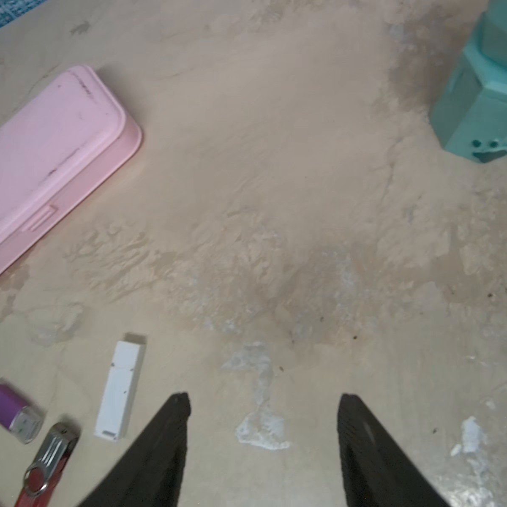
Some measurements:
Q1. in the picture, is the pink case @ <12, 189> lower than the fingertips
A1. no

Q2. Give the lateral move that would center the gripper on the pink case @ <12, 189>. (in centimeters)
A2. 19.5 to the left

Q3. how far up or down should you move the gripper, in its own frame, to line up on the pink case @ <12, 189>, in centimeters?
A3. 3.0 up

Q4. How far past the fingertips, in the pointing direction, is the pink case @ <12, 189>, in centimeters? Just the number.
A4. 15.2

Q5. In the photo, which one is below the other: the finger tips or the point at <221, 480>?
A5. the point at <221, 480>

